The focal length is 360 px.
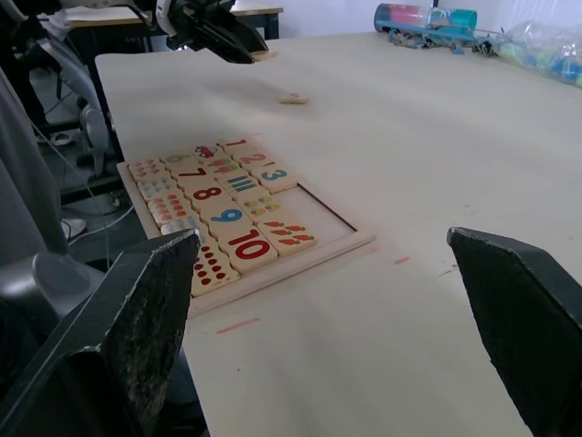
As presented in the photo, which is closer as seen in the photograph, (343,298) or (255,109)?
(343,298)

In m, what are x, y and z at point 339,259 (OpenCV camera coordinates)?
(0.031, 0.026, 0.229)

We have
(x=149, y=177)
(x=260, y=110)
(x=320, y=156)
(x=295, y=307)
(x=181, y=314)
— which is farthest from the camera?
(x=260, y=110)

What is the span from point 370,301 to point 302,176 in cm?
13.9

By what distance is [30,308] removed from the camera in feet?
1.134

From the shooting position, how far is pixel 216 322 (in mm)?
189

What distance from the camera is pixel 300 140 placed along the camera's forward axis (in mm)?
376

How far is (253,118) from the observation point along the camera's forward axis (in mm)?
429

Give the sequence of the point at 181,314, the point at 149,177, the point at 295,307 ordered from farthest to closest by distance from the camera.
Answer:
the point at 149,177, the point at 295,307, the point at 181,314

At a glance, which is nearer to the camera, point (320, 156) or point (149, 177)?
point (149, 177)

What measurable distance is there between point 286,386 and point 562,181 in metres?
0.294

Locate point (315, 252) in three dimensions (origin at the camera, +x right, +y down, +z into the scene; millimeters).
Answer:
(16, 21, 229)

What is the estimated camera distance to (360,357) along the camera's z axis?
0.566 ft

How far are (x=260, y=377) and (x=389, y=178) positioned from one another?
0.685 ft

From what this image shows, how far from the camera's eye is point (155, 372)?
0.230 feet

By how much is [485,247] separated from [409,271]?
141mm

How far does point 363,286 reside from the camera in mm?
210

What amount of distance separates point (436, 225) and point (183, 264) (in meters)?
0.213

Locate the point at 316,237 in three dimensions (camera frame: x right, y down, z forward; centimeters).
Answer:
(1.7, 1.2, 23.7)

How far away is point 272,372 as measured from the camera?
16.7cm

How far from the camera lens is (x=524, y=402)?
0.236 ft

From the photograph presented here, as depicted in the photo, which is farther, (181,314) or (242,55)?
(242,55)

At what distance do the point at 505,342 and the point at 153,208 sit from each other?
244 mm
